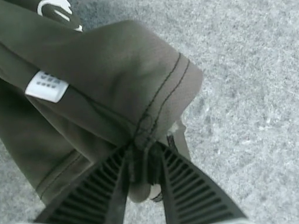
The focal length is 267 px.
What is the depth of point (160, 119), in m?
0.144
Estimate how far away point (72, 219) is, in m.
0.081
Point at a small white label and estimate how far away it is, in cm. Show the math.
Pixel: (45, 86)
Edge pixels: (30, 80), (62, 95)
Span in pixels = √((62 - 30)² + (95 - 80)²) = 35 px
Actual span ≈ 1.9 cm
Distance from the camera = focal length · actual span / span in pixels = 267 · 1.9 / 35 = 14.5 cm
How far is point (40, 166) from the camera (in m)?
0.186
